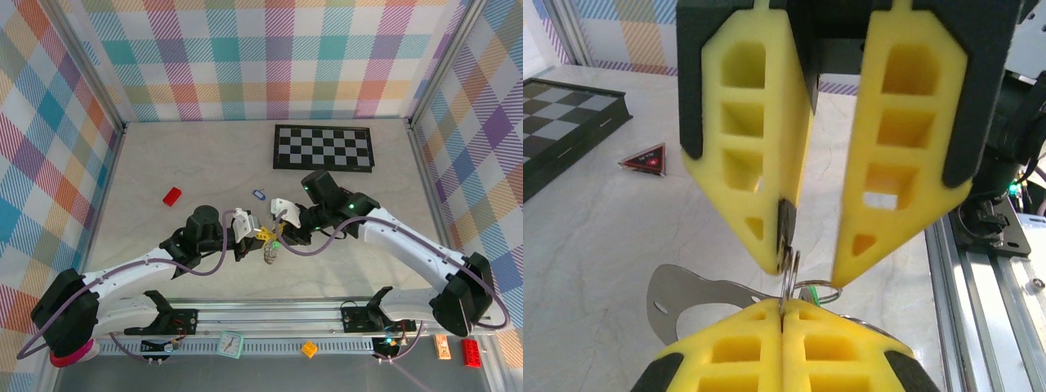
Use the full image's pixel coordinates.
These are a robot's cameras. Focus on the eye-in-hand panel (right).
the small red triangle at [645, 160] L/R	left
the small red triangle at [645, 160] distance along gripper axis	0.331 m
